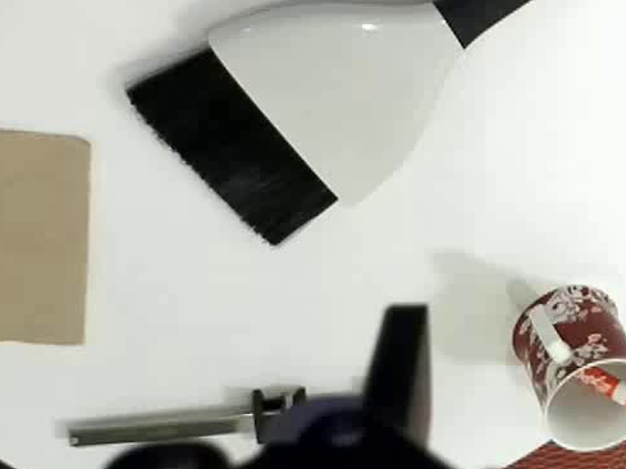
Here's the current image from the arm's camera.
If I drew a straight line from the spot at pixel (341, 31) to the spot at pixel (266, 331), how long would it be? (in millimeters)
That's roughly 251 mm.
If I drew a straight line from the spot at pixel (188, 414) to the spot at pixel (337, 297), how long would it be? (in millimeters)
That's roughly 150 mm.
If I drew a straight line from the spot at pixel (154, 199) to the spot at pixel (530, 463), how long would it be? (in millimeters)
That's roughly 815 mm.
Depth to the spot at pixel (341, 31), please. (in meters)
The camera is 0.569 m from the spot at pixel (341, 31).
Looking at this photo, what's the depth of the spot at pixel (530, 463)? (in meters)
The camera is 1.269 m from the spot at pixel (530, 463).
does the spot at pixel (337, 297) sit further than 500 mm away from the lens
Yes
